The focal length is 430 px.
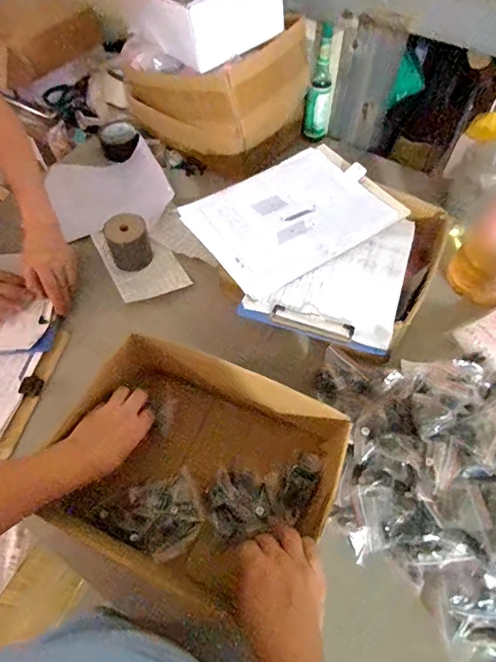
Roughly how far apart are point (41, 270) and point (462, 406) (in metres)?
0.70

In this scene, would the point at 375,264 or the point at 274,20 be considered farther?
the point at 274,20

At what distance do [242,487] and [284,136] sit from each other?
799 millimetres

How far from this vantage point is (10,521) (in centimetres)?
42.6

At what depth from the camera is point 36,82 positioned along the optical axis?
118.2cm

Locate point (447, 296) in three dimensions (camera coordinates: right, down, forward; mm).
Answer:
(371, -65, 803)

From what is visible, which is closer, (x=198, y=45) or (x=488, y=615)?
(x=488, y=615)

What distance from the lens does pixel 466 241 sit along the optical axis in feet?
2.47

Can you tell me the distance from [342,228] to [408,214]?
0.13m

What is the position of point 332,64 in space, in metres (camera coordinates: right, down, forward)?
(0.181, -0.574, 0.933)

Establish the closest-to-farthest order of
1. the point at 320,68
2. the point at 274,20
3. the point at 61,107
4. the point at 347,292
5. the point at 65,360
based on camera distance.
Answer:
the point at 347,292 < the point at 65,360 < the point at 274,20 < the point at 320,68 < the point at 61,107

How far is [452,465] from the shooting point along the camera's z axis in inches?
21.11

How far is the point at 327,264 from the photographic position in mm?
671

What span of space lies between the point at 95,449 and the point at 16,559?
0.72 metres

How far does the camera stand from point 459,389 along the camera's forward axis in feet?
1.86

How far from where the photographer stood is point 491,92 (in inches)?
37.53

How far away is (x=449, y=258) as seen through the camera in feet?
2.64

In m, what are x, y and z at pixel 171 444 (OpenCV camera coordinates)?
(-0.105, 0.157, 0.595)

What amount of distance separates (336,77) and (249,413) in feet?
2.58

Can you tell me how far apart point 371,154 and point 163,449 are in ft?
3.35

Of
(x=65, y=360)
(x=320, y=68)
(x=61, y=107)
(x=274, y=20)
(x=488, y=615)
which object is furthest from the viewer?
(x=61, y=107)

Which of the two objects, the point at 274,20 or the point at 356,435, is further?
the point at 274,20

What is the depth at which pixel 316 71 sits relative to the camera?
942 millimetres
